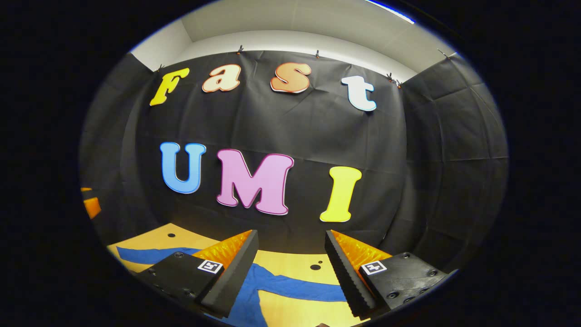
Measured from the camera, pixel [194, 172] is 65 centimeters away.
From the look of it, pixel [312, 149] is 65 centimeters from the camera.
The depth of pixel [316, 220] is 66 centimeters.
The camera sees pixel [326, 155] at a depth of 66 centimeters.
The camera is separated from pixel [263, 169] by 63 centimeters.
The distance separating pixel [263, 169] and pixel [308, 131] is roughly 28 centimeters.
